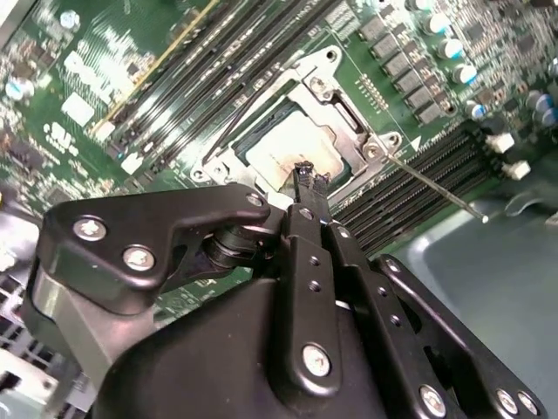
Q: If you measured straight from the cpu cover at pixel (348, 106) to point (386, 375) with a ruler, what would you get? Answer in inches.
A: 5.2 in.
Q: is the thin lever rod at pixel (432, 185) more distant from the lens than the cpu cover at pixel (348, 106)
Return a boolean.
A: False
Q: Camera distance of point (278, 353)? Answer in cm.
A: 6.5 cm.
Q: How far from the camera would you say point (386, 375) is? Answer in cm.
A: 7.3 cm.
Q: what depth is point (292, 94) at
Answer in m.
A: 0.168 m.
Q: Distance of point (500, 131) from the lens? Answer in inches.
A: 6.6 in.
